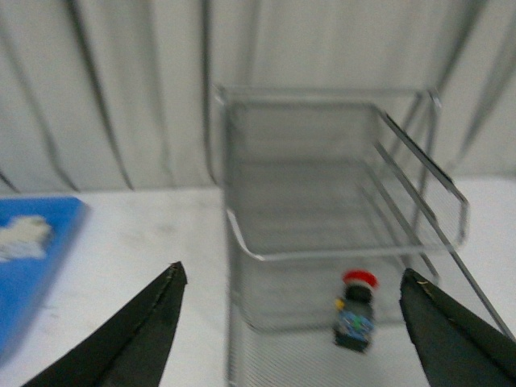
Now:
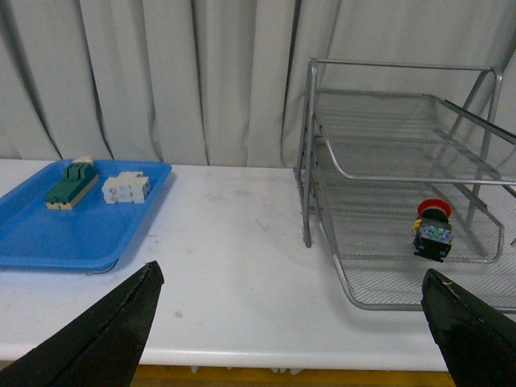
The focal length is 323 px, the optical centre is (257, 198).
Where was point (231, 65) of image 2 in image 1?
[134, 83]
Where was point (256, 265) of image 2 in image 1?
hidden
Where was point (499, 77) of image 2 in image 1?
[436, 101]
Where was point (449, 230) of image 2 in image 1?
[370, 318]
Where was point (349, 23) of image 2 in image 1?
[270, 30]
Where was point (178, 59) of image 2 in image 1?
[64, 79]
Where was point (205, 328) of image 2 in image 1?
out of view
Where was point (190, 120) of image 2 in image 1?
[97, 147]
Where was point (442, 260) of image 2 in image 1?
[363, 351]
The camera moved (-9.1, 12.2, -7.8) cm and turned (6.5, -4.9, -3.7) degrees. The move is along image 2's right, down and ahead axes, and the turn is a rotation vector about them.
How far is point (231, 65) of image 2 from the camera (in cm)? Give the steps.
Same point in image 1: (134, 83)
Lens distortion: small
Corrected for the turn = (134, 83) rotated by (-6.5, 4.9, 3.7) degrees = (174, 119)
Parallax in x = 174 - 231 = -57 px
Pixels from centre = 174 - 257 = -83 px
Depth = (focal length * move right - pixels from centre * move ahead) / parallax = (323 * (-9.1) - (-83) * (-7.8)) / (-57) = (-2939.3 - 647.4) / (-57) = -3586.7 / (-57) = 62.9 cm
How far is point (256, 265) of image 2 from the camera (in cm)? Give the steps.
Same point in image 1: hidden, so can't triangulate
Depth by eye ~ 47.6 cm
